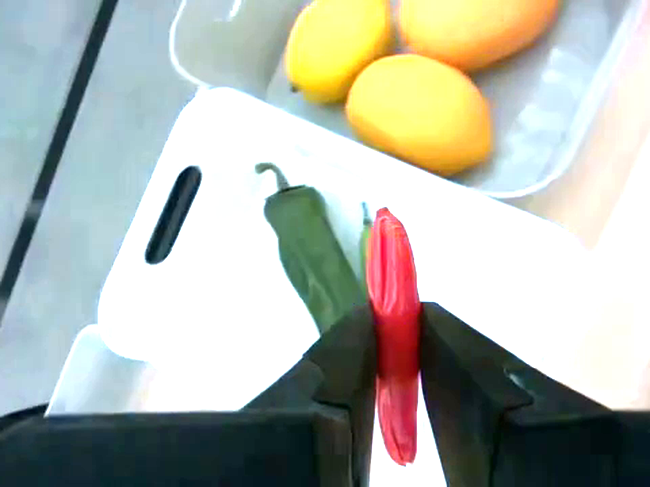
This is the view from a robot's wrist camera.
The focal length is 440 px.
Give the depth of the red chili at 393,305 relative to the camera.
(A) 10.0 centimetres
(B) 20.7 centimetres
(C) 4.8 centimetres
A
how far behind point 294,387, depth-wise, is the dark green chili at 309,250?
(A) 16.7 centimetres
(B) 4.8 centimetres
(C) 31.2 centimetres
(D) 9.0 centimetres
A
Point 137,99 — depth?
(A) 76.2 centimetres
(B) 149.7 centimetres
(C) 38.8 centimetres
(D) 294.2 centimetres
B
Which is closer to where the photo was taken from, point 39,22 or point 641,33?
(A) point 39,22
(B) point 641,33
B
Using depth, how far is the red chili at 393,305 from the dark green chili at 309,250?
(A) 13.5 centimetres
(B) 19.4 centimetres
A
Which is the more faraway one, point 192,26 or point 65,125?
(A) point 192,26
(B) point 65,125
B
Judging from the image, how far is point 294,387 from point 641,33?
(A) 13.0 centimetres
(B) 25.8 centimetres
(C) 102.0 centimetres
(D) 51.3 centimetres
B
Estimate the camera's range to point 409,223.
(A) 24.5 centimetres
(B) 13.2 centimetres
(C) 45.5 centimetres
A
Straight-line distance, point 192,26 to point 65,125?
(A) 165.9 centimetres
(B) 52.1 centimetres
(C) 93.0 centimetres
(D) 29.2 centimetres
A
